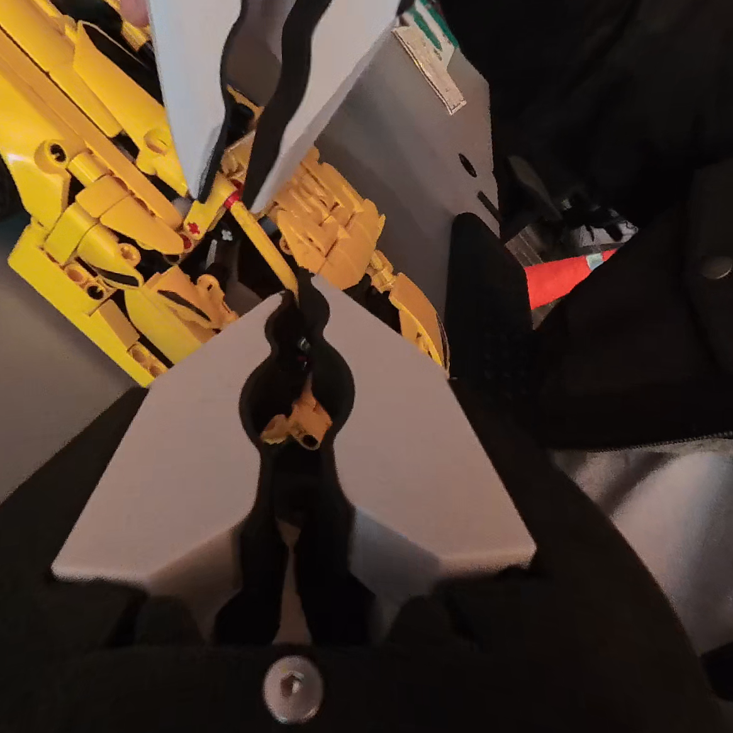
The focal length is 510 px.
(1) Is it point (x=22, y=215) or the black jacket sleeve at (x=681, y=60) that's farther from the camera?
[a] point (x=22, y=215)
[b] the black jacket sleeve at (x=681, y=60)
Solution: [b] the black jacket sleeve at (x=681, y=60)
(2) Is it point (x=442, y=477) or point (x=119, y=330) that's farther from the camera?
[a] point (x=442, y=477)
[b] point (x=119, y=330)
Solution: [b] point (x=119, y=330)
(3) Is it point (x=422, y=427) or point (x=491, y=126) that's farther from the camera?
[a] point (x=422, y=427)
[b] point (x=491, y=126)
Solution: [b] point (x=491, y=126)
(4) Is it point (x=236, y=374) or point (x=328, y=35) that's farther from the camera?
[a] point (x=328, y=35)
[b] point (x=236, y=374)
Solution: [a] point (x=328, y=35)
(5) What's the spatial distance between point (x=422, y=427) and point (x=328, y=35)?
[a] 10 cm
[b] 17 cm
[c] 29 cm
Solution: [a] 10 cm
